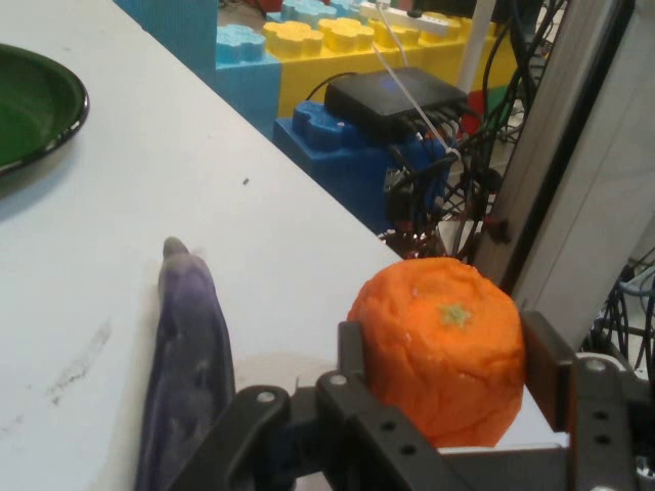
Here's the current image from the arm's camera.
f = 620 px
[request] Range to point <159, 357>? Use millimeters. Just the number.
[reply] 243
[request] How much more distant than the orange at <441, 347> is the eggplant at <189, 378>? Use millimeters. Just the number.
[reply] 71
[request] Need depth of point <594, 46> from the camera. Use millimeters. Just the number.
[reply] 484
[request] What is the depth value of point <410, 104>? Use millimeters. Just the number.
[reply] 1020
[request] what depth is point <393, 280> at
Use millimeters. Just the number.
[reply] 185
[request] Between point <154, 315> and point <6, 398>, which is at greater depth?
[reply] point <154, 315>
